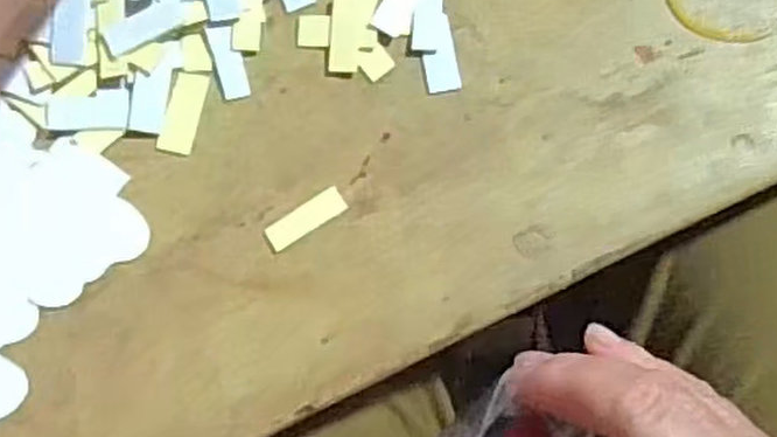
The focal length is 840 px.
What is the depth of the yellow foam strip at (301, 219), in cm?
29.1
